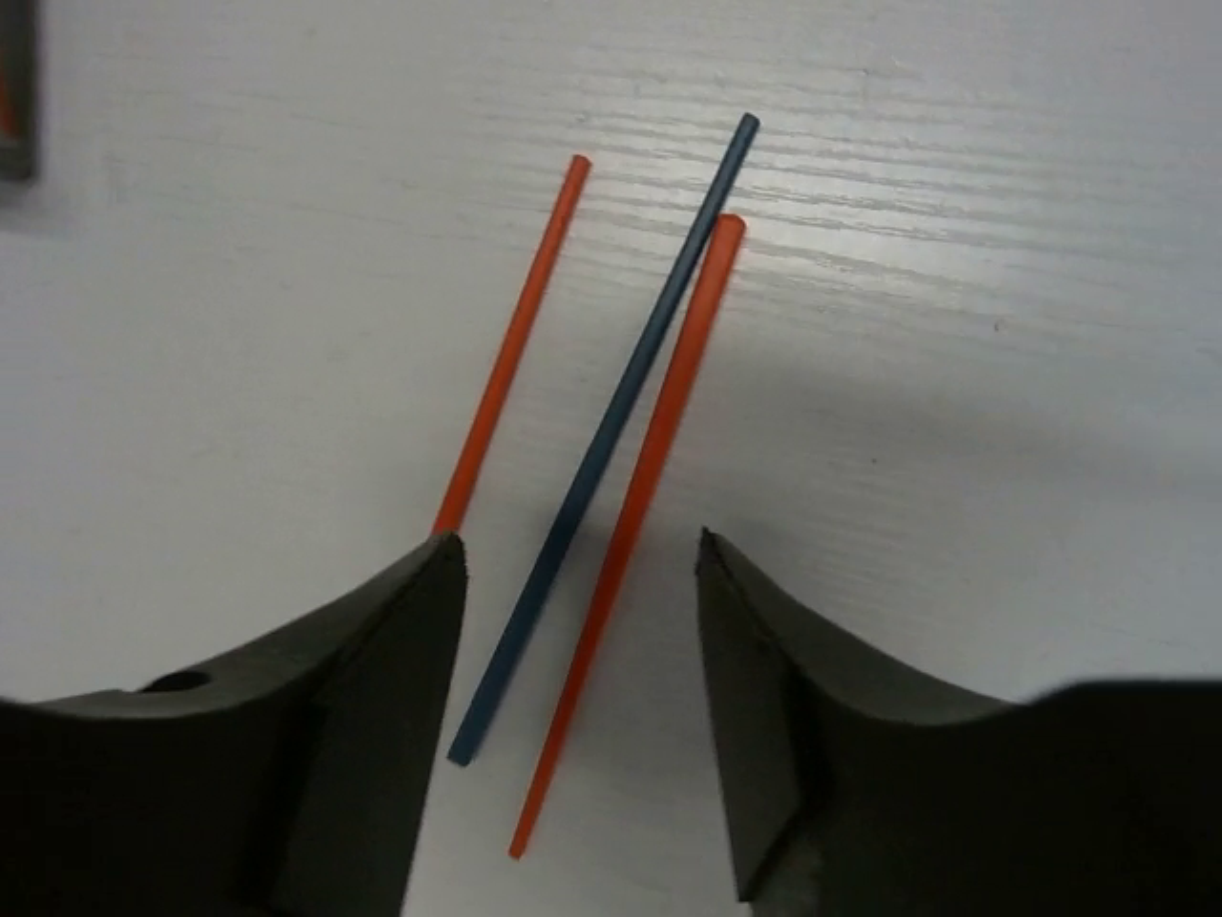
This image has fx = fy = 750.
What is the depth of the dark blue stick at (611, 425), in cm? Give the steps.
True size ≈ 18.8 cm
Edge pixels: (457, 763), (753, 117)
Size in pixels = √((753 - 457)² + (763 - 117)²) = 711 px
Distance from the camera = focal length × true size / size in pixels = 750 × 18.8 / 711 = 19.8 cm
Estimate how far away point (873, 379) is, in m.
0.177
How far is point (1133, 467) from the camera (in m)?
0.170
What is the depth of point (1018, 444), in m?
0.173
